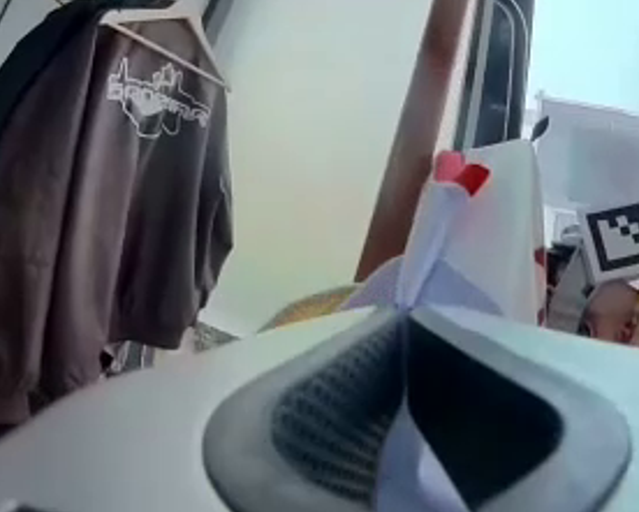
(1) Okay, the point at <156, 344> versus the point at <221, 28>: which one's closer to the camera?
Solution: The closer one is the point at <156, 344>.
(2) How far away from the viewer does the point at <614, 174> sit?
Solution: Somewhere near 710mm.
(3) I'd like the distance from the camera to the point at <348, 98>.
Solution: Approximately 965mm.
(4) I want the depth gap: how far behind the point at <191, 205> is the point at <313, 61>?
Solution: Looks like 146mm.
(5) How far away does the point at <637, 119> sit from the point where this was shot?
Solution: About 667mm from the camera.
